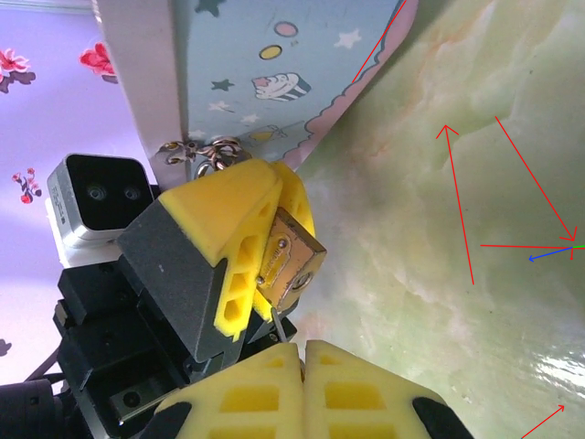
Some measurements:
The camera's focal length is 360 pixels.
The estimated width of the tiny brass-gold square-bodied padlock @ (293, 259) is 20 millimetres.
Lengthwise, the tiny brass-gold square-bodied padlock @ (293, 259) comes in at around 29 millimetres.
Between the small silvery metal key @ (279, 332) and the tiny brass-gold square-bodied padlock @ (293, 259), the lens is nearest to the tiny brass-gold square-bodied padlock.
